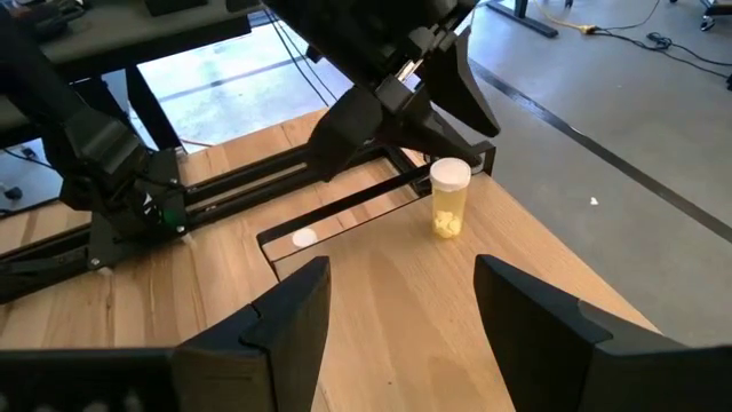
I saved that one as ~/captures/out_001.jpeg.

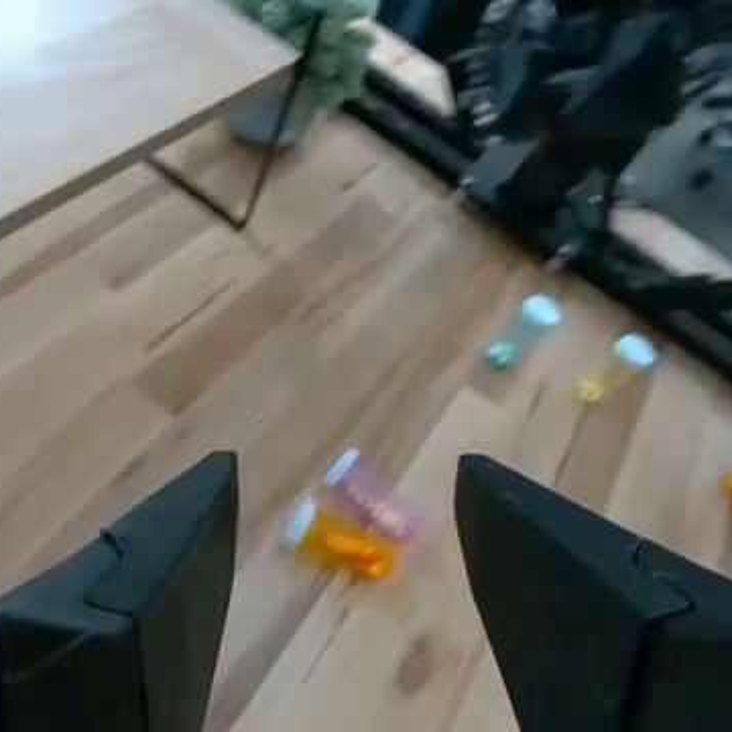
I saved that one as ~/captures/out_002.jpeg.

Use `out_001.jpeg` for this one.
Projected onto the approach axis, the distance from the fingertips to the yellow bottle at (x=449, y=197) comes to 13.6 cm.
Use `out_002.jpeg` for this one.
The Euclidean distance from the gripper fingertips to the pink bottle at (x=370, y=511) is 30.9 cm.
